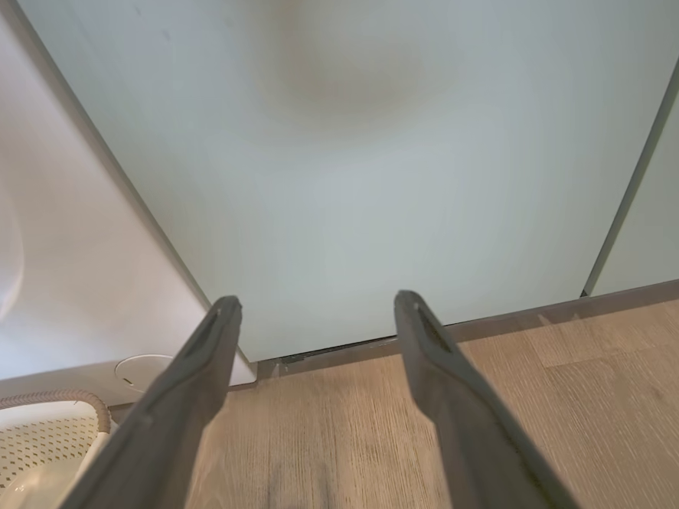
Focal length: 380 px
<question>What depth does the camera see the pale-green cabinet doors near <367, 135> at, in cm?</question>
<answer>27.9 centimetres</answer>
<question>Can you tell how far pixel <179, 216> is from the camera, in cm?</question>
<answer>30.6 centimetres</answer>
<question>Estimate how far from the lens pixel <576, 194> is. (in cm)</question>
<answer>34.9 centimetres</answer>
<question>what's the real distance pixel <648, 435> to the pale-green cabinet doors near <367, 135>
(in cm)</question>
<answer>47.0 centimetres</answer>
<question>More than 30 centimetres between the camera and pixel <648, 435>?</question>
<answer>Yes</answer>
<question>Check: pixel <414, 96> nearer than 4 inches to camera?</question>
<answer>No</answer>
